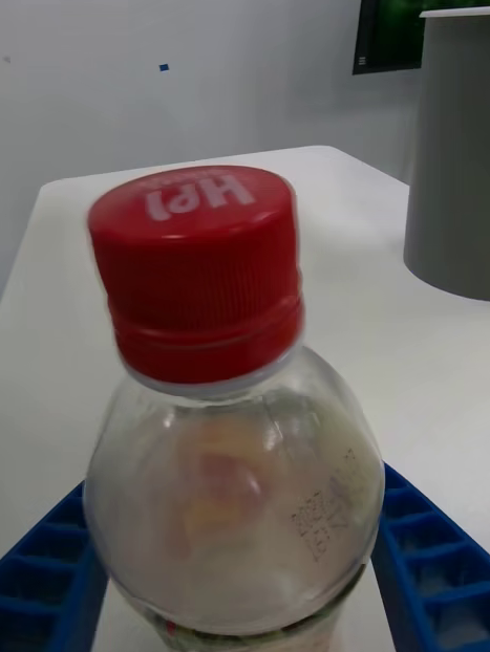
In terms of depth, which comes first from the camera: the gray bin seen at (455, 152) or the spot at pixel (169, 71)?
The gray bin seen at (455, 152).
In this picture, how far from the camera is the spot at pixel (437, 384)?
319 mm.
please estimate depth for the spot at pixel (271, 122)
1720 mm.
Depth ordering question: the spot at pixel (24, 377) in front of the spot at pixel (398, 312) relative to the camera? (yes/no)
Yes.
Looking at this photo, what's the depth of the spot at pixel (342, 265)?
477 mm.
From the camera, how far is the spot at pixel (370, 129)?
1891 mm.
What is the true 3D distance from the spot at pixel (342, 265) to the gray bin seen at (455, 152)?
163 mm.
